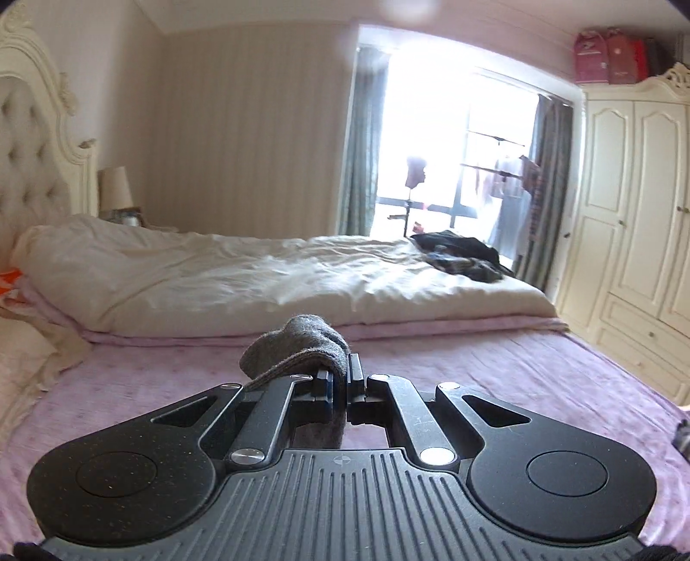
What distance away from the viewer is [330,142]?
1.966 metres

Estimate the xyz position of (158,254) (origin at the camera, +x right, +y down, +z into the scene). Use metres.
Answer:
(-0.576, -0.106, 0.892)

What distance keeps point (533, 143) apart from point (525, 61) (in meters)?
0.822

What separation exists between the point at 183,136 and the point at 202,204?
544mm

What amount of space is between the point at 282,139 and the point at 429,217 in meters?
1.354

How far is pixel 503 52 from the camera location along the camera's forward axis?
1689 millimetres

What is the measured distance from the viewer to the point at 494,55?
1.764m

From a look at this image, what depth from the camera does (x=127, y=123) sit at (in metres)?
1.491

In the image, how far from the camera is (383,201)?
104.01 inches

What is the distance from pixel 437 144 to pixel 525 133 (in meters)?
0.933

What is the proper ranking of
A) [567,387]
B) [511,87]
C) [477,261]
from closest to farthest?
[567,387], [477,261], [511,87]

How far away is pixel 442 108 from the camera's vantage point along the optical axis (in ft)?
7.677

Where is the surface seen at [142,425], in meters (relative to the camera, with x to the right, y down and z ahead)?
(-0.050, 0.034, 0.064)

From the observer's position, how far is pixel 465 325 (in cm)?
84.7

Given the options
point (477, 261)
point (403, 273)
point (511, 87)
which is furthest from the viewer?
point (511, 87)

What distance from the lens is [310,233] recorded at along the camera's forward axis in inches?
84.91

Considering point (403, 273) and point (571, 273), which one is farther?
point (571, 273)

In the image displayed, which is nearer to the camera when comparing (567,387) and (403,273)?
(567,387)

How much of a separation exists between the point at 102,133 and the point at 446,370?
6.251 ft

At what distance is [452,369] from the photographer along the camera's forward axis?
66.2 cm

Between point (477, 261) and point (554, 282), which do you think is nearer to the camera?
point (477, 261)

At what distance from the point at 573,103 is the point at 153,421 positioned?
3.539m

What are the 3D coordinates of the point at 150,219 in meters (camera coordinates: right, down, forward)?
(-1.457, -0.521, 2.111)
